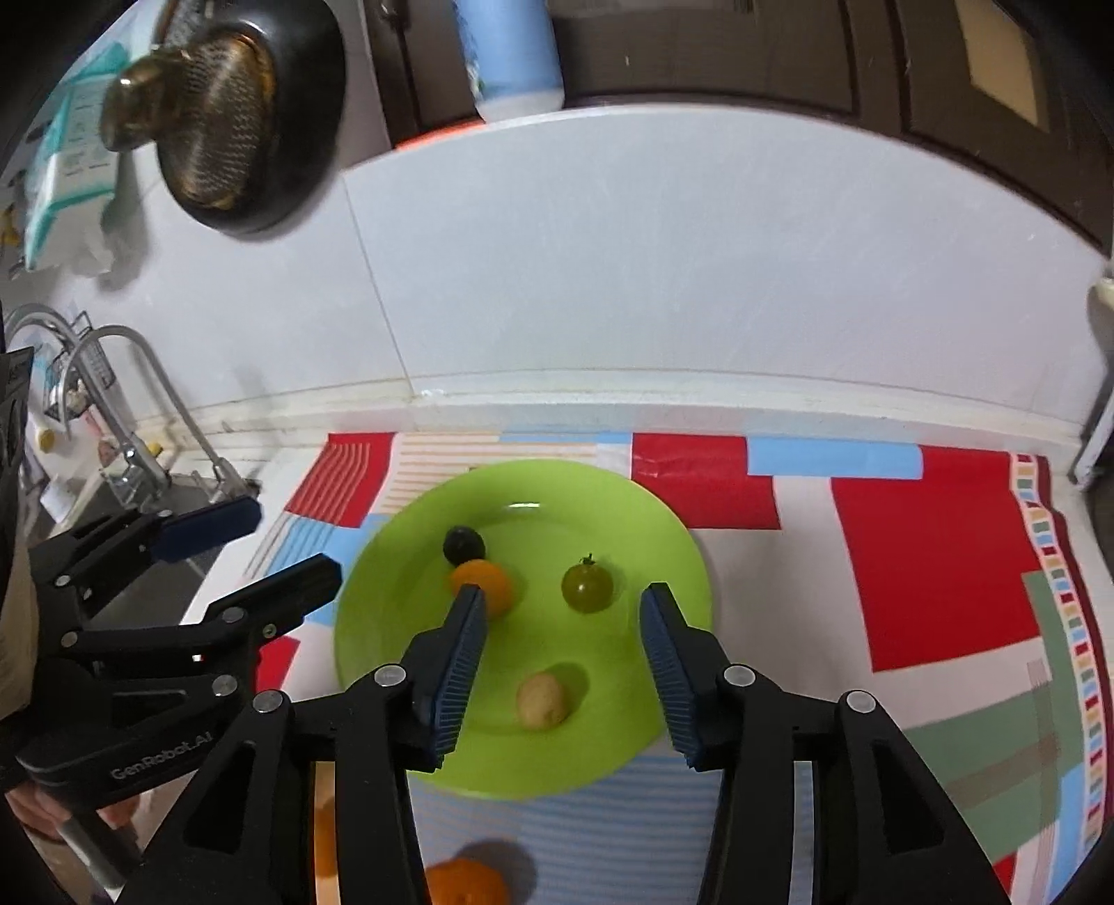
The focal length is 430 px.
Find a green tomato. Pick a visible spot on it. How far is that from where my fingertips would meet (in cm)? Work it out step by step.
Where the fingertips would meet: pixel (567, 596), depth ≈ 12.9 cm
Green tomato: pixel (585, 585), depth ≈ 22.2 cm
Forward = object depth − fingertip depth = 22.2 − 12.9 = 9.3 cm
Right of the fingertips ≈ 1.0 cm
Down from the fingertips ≈ 2.0 cm
Total distance = √(forward² + right² + down²) = √(9.3² + 1.0² + 2.0²) = 9.6 cm
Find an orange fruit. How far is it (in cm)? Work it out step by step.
Location: (481, 573)
Edges: (455, 568), (512, 603)
Span in the image = √((512 − 455)² + (603 − 568)²) = 67 px
Actual span ≈ 3.7 cm
Depth = focal length × actual span ÷ span in the image = 430 × 3.7 ÷ 67 = 23.7 cm
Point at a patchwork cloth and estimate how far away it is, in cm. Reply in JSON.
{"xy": [918, 576], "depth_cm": 20.6}
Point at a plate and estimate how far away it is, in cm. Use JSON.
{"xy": [539, 514], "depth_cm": 28.2}
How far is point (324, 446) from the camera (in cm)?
36.7
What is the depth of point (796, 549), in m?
0.244
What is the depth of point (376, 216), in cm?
24.0
